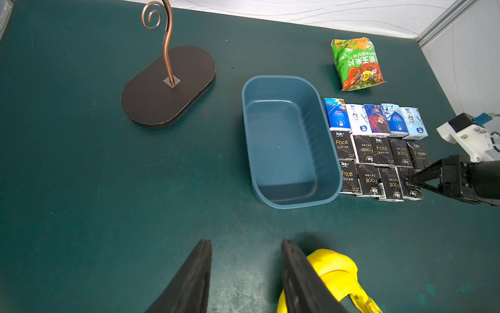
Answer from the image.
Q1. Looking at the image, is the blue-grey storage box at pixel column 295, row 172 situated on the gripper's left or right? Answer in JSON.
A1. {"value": "right"}

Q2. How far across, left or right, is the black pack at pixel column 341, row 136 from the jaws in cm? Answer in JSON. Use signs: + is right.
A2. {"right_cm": 20.2}

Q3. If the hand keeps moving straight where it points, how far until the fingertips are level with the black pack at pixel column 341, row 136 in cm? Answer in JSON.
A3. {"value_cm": 28.8}

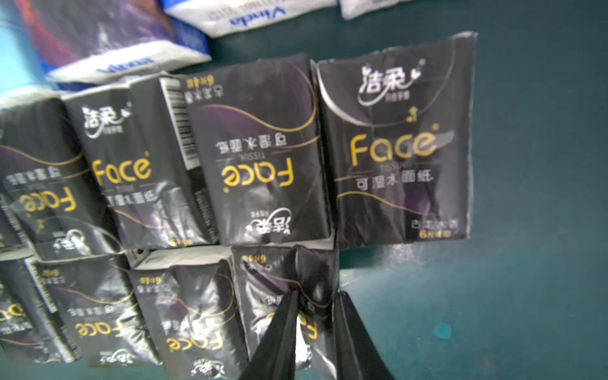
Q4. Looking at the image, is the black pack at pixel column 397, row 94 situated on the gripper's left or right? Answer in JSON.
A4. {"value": "right"}

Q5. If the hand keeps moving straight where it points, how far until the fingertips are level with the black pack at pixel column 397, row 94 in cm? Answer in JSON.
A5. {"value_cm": 0.8}

